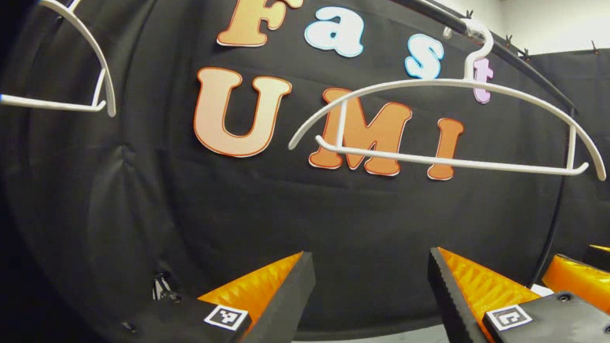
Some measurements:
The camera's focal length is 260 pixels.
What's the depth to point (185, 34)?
roughly 67.2 cm
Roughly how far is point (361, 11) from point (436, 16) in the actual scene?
roughly 75.9 cm
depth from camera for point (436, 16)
roughly 18.3 cm
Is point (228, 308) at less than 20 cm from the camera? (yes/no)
yes
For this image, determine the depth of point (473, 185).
roughly 85.0 cm
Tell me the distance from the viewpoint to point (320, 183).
roughly 82.1 cm
